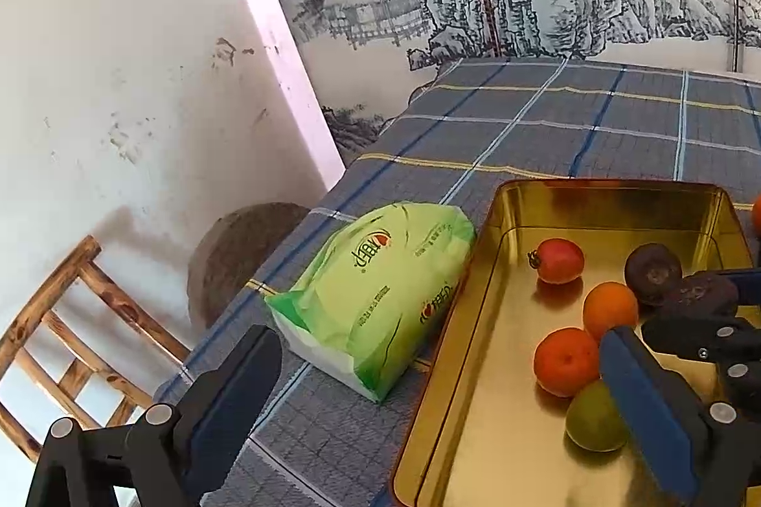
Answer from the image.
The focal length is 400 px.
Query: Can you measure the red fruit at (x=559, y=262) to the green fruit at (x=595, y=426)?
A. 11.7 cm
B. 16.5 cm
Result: A
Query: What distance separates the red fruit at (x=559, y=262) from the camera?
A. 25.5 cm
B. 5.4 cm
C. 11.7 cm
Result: A
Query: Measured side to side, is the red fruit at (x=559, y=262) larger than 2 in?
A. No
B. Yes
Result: A
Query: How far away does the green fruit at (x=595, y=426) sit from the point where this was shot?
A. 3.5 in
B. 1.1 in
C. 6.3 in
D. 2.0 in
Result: C
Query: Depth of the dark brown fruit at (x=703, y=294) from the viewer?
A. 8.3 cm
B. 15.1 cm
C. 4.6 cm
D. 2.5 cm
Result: B
